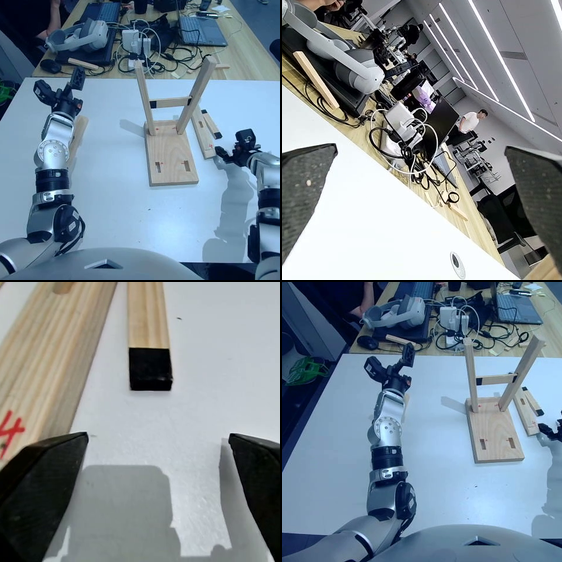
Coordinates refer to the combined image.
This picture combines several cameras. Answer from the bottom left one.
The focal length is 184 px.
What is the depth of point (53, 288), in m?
0.132
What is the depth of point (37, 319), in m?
0.120
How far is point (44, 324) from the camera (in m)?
0.118
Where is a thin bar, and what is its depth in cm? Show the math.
Location: (145, 319)
Edge pixels: (128, 331), (168, 330)
Span in the image = √((168 − 128)² + (331 − 330)²) = 40 px
True span ≈ 2.8 cm
Depth = focal length × true span / span in the image = 184 × 2.8 / 40 = 12.9 cm
